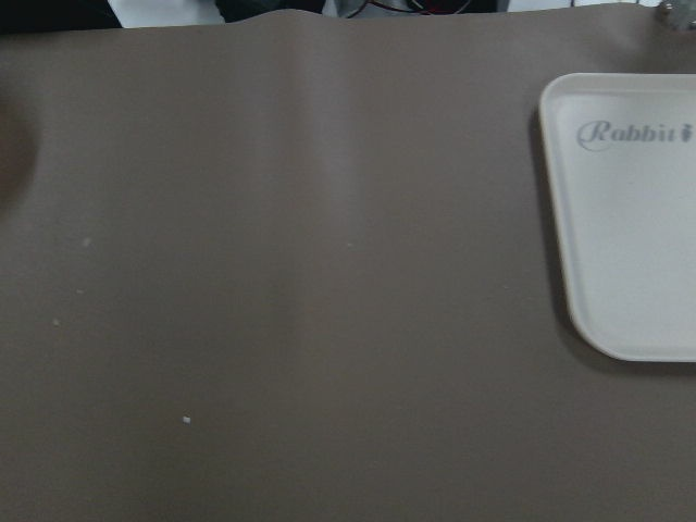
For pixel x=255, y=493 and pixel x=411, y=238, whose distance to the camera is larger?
pixel x=411, y=238
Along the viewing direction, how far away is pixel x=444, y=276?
~13.5 inches
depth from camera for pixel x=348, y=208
~14.3 inches
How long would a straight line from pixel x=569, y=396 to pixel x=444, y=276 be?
~4.2 inches
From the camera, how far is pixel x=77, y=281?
~13.5 inches
